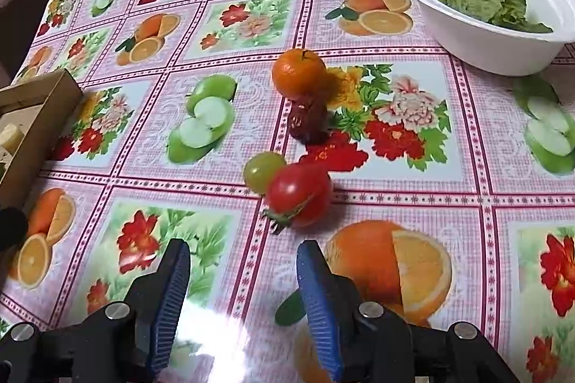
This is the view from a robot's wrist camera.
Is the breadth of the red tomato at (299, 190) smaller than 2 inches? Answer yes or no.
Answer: Yes
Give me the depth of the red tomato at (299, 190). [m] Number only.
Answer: 0.153
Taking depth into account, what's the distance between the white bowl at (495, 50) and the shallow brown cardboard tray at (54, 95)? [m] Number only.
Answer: 0.374
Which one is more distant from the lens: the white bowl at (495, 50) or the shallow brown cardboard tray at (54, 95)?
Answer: shallow brown cardboard tray
